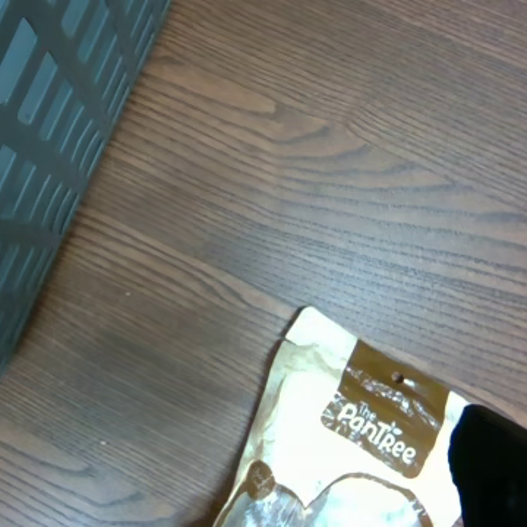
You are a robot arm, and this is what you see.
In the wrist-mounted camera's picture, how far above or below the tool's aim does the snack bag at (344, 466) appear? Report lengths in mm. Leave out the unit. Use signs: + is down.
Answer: +176
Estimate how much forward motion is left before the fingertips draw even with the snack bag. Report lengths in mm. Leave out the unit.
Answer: 144
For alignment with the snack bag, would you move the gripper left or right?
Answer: right
